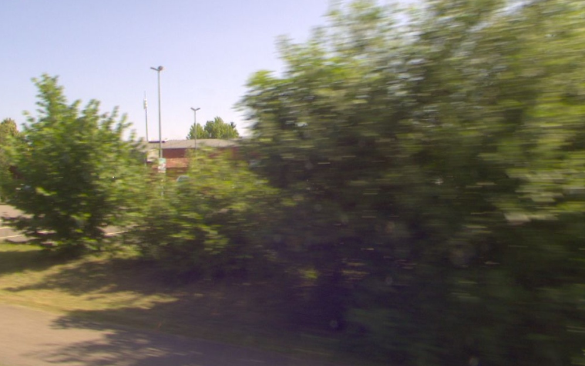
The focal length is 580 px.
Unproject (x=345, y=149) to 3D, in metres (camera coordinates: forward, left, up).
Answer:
(6.93, -0.62, 0.39)

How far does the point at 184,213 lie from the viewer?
9204 millimetres

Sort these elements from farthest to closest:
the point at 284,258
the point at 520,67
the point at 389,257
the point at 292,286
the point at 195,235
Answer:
1. the point at 195,235
2. the point at 292,286
3. the point at 284,258
4. the point at 389,257
5. the point at 520,67

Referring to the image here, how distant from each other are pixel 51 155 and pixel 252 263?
200 inches

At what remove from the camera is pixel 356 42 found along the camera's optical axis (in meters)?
5.81

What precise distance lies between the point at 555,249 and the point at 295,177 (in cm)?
303

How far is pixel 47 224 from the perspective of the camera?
11227 millimetres

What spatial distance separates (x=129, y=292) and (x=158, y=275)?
89 cm

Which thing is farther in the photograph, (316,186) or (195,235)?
(195,235)

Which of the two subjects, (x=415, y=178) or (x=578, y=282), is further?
(x=415, y=178)

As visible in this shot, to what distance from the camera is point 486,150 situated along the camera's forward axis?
4963 mm

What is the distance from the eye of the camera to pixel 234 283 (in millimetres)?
8999

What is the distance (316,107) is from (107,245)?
5658 millimetres

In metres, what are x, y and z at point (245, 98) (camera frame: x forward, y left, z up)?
(7.22, 0.60, 1.02)

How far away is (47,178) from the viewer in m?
11.0

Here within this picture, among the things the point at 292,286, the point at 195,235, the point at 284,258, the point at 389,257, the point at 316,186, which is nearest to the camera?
the point at 389,257

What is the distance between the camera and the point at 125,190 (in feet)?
32.1

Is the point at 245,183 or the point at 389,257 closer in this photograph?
the point at 389,257

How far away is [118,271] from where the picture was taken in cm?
1006

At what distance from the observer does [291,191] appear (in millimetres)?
6572

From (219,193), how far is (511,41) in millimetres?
4845

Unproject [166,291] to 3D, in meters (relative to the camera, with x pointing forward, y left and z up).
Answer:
(8.90, 1.97, -1.62)

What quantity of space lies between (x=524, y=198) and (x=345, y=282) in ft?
7.27
